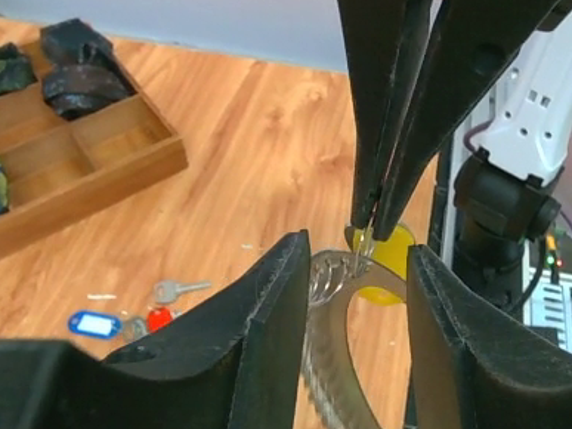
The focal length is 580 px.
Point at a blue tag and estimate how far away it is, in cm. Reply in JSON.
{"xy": [92, 324], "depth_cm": 51.6}
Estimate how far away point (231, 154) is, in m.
0.665
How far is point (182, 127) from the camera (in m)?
0.688
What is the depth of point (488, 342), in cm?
8.1
